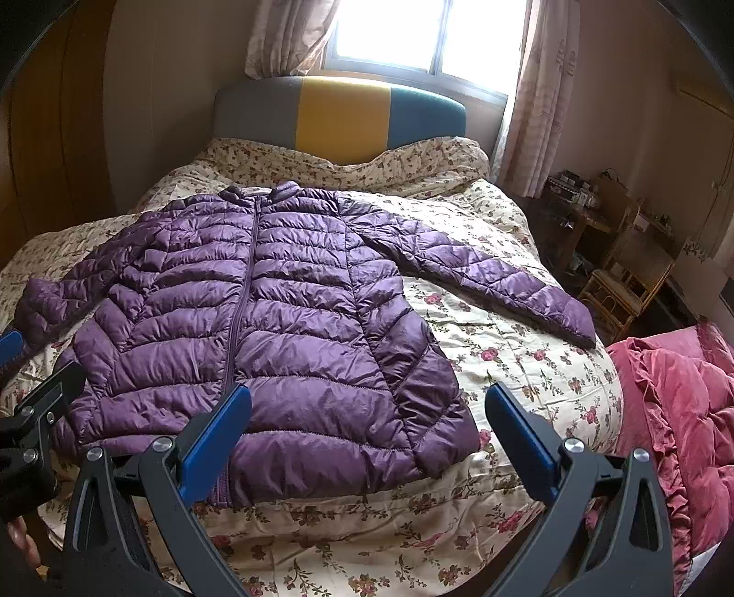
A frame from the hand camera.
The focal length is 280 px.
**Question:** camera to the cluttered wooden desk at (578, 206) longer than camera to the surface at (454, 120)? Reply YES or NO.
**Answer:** YES

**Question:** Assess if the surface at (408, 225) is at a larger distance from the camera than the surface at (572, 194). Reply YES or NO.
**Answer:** NO

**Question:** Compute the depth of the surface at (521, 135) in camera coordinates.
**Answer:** 1.119 m

